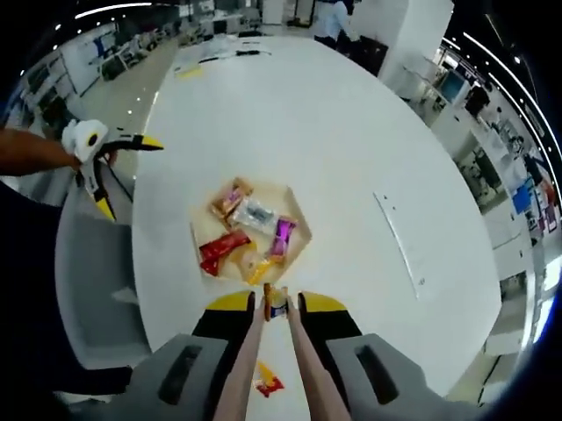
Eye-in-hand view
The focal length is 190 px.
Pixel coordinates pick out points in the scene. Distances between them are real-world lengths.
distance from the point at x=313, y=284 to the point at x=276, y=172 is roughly 10.0 inches
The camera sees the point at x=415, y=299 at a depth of 12.1 inches.
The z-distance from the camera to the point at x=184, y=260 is 12.6 inches.
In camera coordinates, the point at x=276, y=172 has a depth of 16.5 inches.
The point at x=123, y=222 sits 12.9 inches from the camera.
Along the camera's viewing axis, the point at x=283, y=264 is 12.5 inches out.
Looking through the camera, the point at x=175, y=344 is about 2.0 inches away.
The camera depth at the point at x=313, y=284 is 12.6 inches.
